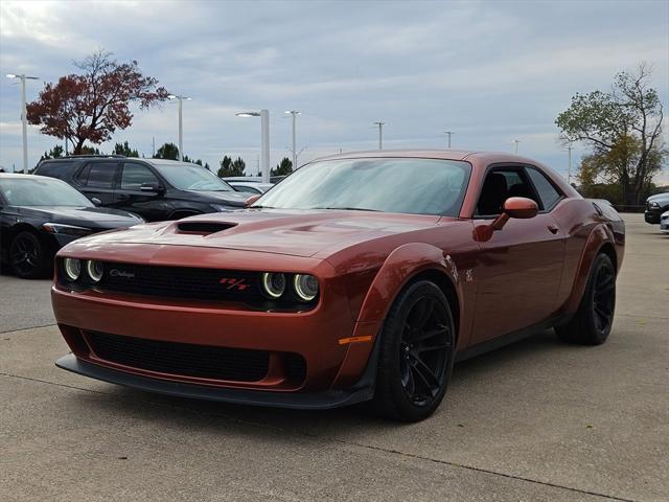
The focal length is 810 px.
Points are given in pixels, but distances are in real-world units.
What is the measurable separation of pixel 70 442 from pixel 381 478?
1378 millimetres

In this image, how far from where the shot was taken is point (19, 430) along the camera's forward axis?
3.64 metres

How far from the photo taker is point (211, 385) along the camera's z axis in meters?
3.54

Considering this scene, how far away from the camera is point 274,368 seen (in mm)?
3439

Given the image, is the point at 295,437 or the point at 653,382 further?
the point at 653,382

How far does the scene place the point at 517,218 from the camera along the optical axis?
4.47 m

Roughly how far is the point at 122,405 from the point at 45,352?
1.48 m

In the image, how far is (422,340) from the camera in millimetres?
3840

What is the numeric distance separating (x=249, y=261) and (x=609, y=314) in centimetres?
356

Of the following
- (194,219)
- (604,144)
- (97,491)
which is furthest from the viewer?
(604,144)

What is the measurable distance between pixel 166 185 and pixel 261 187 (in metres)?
7.81

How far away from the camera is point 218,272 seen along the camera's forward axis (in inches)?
136

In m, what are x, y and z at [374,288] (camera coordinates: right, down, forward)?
(0.17, 0.16, 3.50)

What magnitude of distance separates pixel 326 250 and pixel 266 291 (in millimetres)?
311

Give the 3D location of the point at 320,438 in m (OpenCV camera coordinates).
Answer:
(-0.06, 0.83, 3.55)

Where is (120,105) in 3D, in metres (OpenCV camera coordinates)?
(-11.94, -8.14, 44.97)

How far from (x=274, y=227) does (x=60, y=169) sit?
10508 millimetres

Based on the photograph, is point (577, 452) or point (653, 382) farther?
point (653, 382)

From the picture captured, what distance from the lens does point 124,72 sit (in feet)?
147

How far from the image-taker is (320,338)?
3332mm

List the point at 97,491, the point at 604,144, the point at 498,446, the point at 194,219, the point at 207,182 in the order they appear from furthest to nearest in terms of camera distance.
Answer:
the point at 604,144 → the point at 207,182 → the point at 194,219 → the point at 498,446 → the point at 97,491

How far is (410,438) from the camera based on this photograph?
356 cm

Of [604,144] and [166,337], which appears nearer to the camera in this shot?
[166,337]
